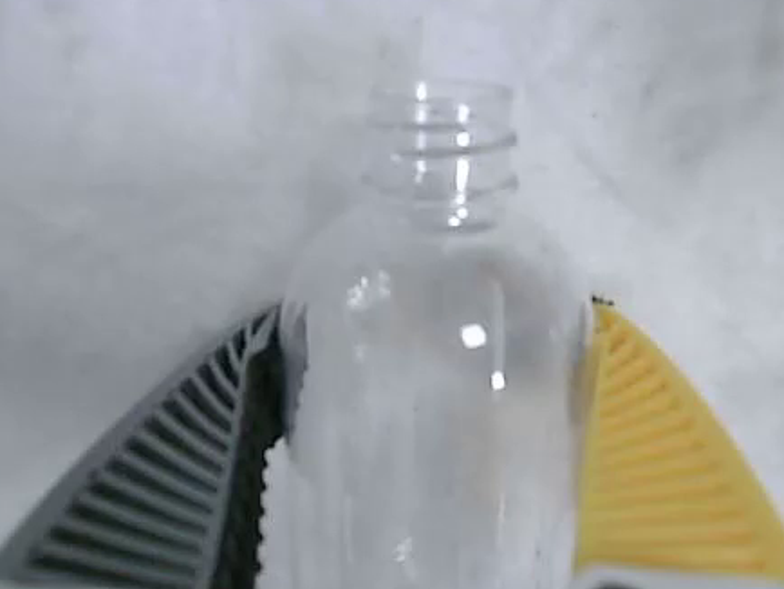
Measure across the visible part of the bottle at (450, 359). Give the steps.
True span ≈ 5.0 cm
Opposite edges: (286, 359), (577, 359)
Span in pixels = 577 − 286 = 291 px
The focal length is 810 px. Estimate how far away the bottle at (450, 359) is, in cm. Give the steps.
Distance from the camera = focal length × true span / span in pixels = 810 × 5.0 / 291 = 13.9 cm
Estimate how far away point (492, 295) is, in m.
0.14
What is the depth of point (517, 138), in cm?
12.5
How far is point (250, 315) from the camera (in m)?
0.14
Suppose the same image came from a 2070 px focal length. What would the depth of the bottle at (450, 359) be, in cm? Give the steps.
Distance from the camera = focal length × true span / span in pixels = 2070 × 5.0 / 291 = 35.6 cm
